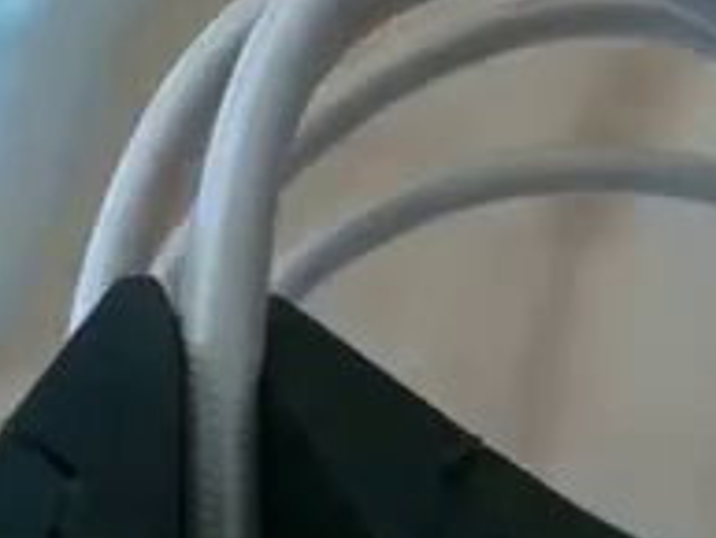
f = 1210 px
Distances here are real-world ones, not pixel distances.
what is distance between pixel (98, 458) and pixel (361, 313)
Answer in a sentence.
Answer:
The 3D distance between pixel (98, 458) and pixel (361, 313) comes to 24.7 centimeters.
Of pixel (98, 458) and pixel (465, 350), which lies nearer to the camera? Answer in a sentence.
Answer:
Comparing pixel (98, 458) with pixel (465, 350), the nearer to the camera is pixel (98, 458).
Guess how far pixel (417, 243) is from the lens. Answer in a sentence.
Answer:
Along the camera's viewing axis, pixel (417, 243) is 32.4 centimeters out.
i need the depth for pixel (361, 313)
Answer in a sentence.
Answer:
Looking through the camera, pixel (361, 313) is about 31.9 centimeters away.
Depth estimate for pixel (580, 317), please. Answer in a sentence.
Answer:
The estimated depth of pixel (580, 317) from the camera is 30.7 centimeters.
